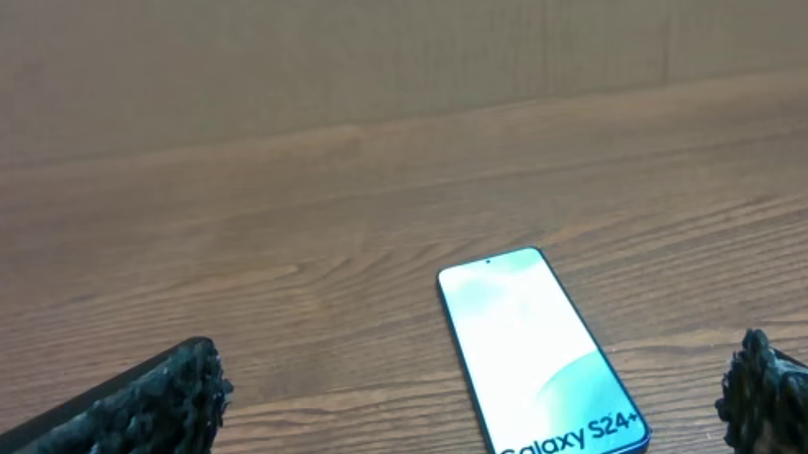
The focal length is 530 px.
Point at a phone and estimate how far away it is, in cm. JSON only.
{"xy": [561, 418], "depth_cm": 25.8}
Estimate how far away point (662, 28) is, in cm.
59.9
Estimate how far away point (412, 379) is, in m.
0.30
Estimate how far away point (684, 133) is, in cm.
51.7
